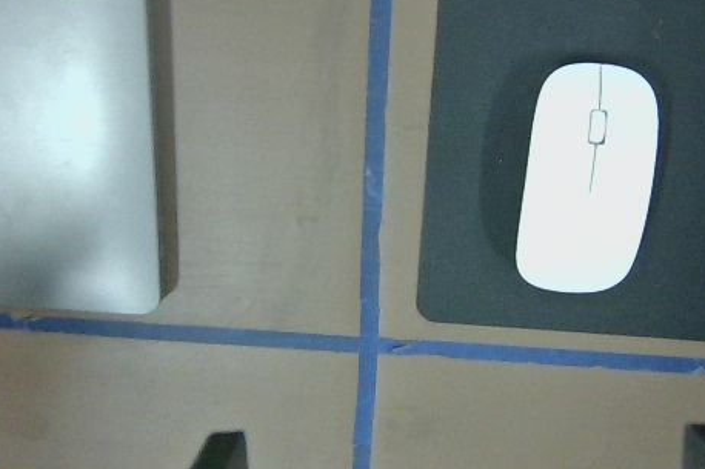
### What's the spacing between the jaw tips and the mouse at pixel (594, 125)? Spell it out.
One hundred ninety-six millimetres.

